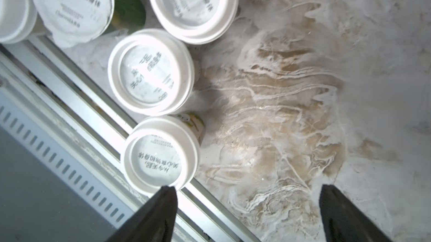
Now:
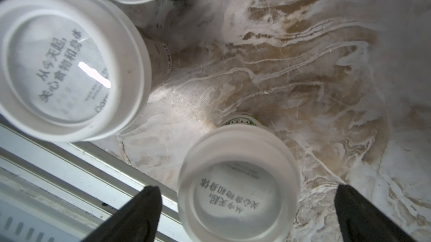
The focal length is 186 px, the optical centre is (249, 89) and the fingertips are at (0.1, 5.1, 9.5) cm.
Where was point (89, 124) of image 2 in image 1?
[155, 106]
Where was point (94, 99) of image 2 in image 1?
[159, 92]
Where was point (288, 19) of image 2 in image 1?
[284, 61]
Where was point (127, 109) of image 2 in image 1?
[176, 102]
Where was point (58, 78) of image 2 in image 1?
[142, 76]
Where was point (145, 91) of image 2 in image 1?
[188, 93]
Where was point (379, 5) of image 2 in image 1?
[348, 64]
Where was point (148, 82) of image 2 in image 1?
[190, 88]
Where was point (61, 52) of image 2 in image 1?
[147, 62]
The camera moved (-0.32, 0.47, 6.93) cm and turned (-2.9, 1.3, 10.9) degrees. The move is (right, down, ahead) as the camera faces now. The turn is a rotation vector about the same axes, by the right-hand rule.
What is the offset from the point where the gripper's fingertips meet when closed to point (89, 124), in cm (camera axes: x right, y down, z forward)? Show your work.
In image 1: (155, 106)
Lens distortion: small
With the camera's turn undone = (155, 106) rotated by (2.9, -1.3, -10.9) degrees = (154, 115)
Disparity in x = 154 − 89 = 65 px
Pixels from centre = 154 − 249 = -95 px
Depth = (focal length × move right − pixels from centre × move ahead) / disparity = (186 × (-0.32) − (-95) × 6.93) / 65 = (-59.52 − (-658.35)) / 65 = 598.83 / 65 = 9.2 cm
Right of the camera = (x − centre x) × depth / focal length = (89 − 249) × 9.2 / 186 = -7.9 cm
Down from the camera = (y − centre y) × depth / focal length = (124 − 89) × 9.2 / 186 = 1.7 cm
From the fingertips = (right, down, depth) − fingertips = (-7.9, 1.7, 9.2) − (0.1, 5.1, 9.5) = (-8.0, -3.4, -0.3) cm
Between the fingers? no
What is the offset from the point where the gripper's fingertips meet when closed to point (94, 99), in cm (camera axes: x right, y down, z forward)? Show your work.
In image 1: (159, 92)
Lens distortion: small
With the camera's turn undone = (159, 92) rotated by (2.9, -1.3, -10.9) degrees = (155, 100)
Disparity in x = 155 − 94 = 61 px
Pixels from centre = 155 − 249 = -94 px
Depth = (focal length × move right − pixels from centre × move ahead) / disparity = (186 × (-0.32) − (-94) × 6.93) / 61 = (-59.52 − (-651.42)) / 61 = 591.9 / 61 = 9.7 cm
Right of the camera = (x − centre x) × depth / focal length = (94 − 249) × 9.7 / 186 = -8.1 cm
Down from the camera = (y − centre y) × depth / focal length = (99 − 89) × 9.7 / 186 = 0.5 cm
From the fingertips = (right, down, depth) − fingertips = (-8.1, 0.5, 9.7) − (0.1, 5.1, 9.5) = (-8.2, -4.6, 0.2) cm
Between the fingers? no
